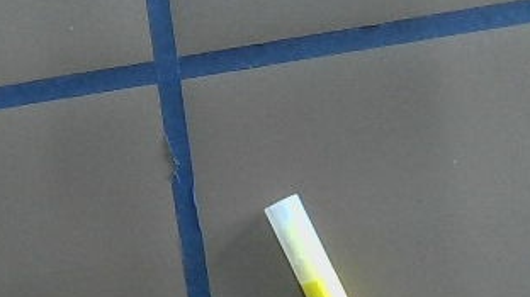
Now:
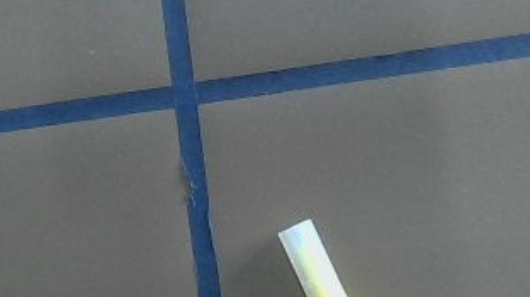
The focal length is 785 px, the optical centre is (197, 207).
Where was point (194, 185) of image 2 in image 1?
[178, 162]
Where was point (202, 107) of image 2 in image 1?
[186, 82]
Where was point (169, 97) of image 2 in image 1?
[151, 73]
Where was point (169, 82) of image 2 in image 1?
[151, 57]
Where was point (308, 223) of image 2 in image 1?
[294, 197]
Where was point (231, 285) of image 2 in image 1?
[218, 263]
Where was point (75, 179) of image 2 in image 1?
[58, 157]
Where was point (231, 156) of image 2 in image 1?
[216, 132]
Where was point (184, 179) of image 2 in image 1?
[168, 155]
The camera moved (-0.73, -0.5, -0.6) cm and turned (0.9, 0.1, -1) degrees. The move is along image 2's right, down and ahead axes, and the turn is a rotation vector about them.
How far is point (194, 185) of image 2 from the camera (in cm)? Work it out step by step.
Match in image 1: (178, 162)
Lens distortion: small
With the camera's turn undone = (178, 162) rotated by (-0.9, -0.1, 1) degrees = (177, 174)
Parallax in x = 177 - 194 = -17 px
Pixels from centre = 177 - 197 = -20 px
Depth = (focal length * move right - pixels from centre * move ahead) / parallax = (785 * (-0.73) - (-20) * (-0.6)) / (-17) = (-573.05 - 12) / (-17) = -585.05 / (-17) = 34.4 cm
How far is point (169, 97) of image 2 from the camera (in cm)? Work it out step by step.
Match in image 1: (151, 73)
Lens distortion: small
With the camera's turn undone = (151, 73) rotated by (-0.9, -0.1, 1) degrees = (152, 85)
Parallax in x = 152 - 169 = -17 px
Pixels from centre = 152 - 197 = -45 px
Depth = (focal length * move right - pixels from centre * move ahead) / parallax = (785 * (-0.73) - (-45) * (-0.6)) / (-17) = (-573.05 - 27) / (-17) = -600.05 / (-17) = 35.3 cm
